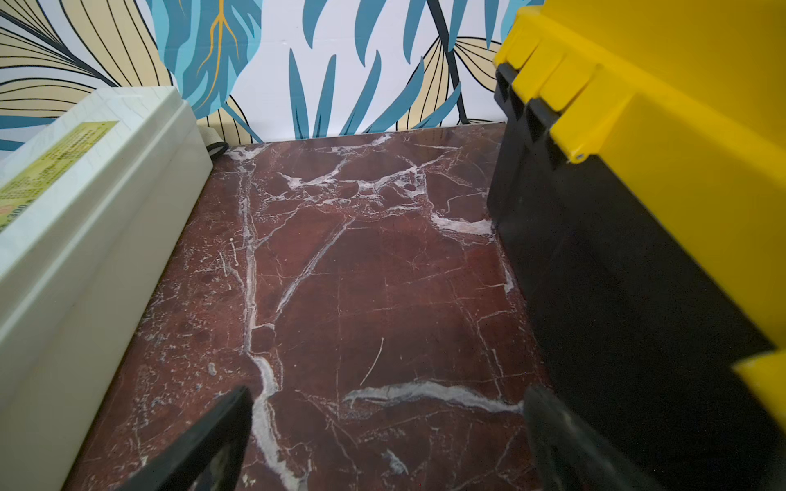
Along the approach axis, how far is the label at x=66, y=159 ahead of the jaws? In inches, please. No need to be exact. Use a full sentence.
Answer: The along-axis distance from the fingertips to the label at x=66, y=159 works out to 5in.
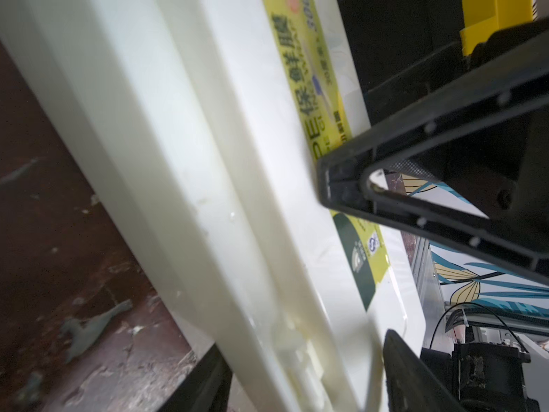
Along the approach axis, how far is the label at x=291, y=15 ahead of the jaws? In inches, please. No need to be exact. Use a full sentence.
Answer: The along-axis distance from the fingertips to the label at x=291, y=15 works out to 1in.
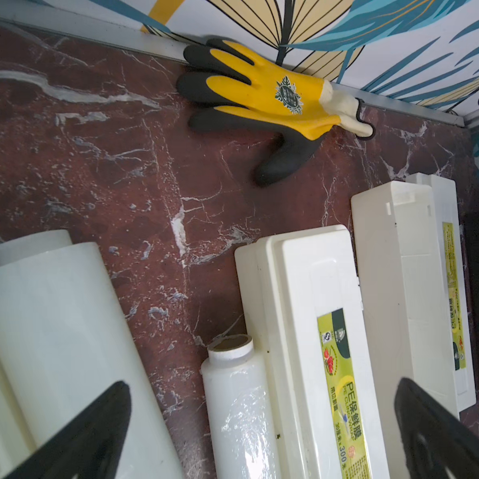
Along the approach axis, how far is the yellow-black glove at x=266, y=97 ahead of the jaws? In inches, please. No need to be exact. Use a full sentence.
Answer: The along-axis distance from the fingertips to the yellow-black glove at x=266, y=97 works out to 10in.
